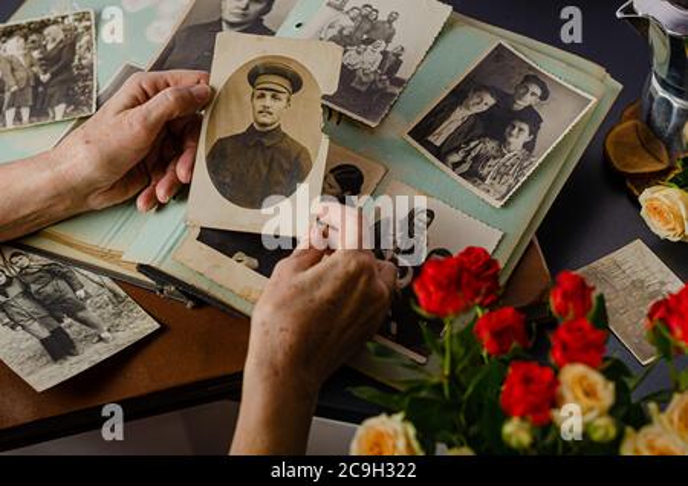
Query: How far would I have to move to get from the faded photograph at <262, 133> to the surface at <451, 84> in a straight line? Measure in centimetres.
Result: About 14.5 cm
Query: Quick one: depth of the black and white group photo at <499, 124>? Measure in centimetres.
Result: About 102.9 cm
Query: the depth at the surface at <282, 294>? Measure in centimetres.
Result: About 92.4 cm
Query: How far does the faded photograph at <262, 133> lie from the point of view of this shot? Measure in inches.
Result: About 39.0 in
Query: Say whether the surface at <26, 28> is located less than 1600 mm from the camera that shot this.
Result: Yes
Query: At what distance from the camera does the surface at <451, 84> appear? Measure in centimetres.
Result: About 104.6 cm
